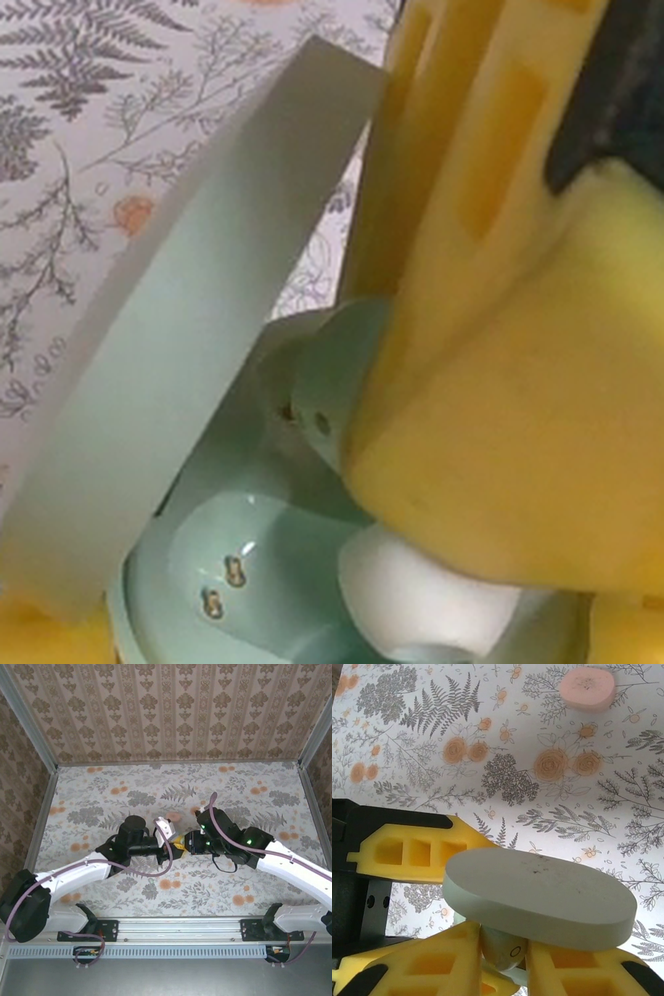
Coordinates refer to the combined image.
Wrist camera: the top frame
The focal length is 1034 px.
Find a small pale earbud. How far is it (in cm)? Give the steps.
Location: (416, 593)
Edges: (340, 575), (499, 639)
Apparent size = √((499 − 340)² + (639 − 575)²) = 171 px
True size ≈ 1.2 cm
Depth = focal length × true size / apparent size = 1034 × 1.2 / 171 = 7.3 cm
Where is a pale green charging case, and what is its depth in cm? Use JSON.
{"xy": [242, 620], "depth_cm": 7.4}
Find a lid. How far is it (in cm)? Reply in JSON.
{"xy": [175, 328], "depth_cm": 6.1}
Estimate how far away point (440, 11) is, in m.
0.079
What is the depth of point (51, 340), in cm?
34.5
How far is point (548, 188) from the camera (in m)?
0.044
